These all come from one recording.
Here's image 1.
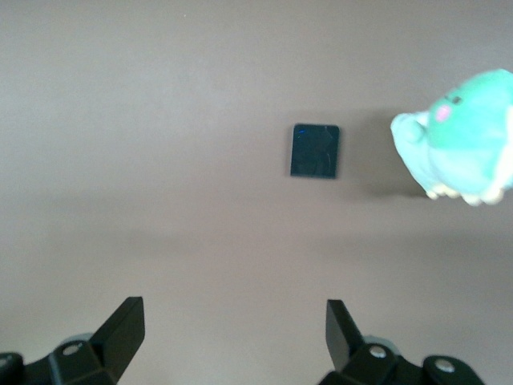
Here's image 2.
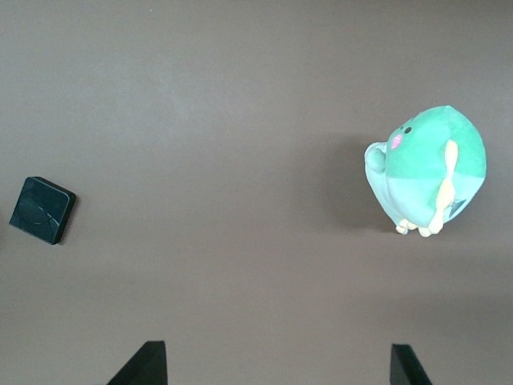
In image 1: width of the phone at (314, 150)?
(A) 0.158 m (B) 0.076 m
B
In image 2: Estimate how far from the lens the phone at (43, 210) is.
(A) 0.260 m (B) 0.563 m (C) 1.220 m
B
